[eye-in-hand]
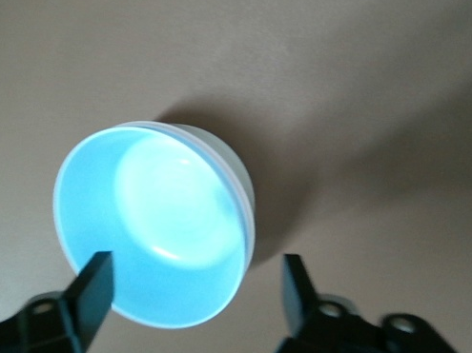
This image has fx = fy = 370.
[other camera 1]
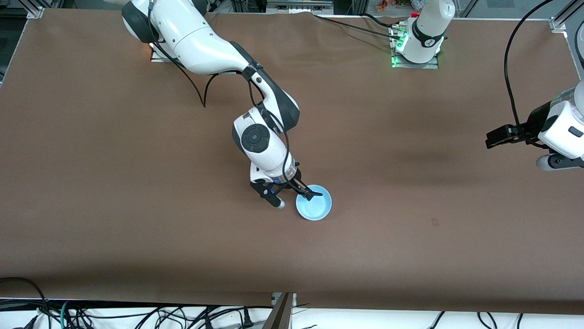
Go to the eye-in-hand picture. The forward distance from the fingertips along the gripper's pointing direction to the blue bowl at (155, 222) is 0.085 meters.
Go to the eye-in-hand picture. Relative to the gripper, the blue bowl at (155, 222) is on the left.
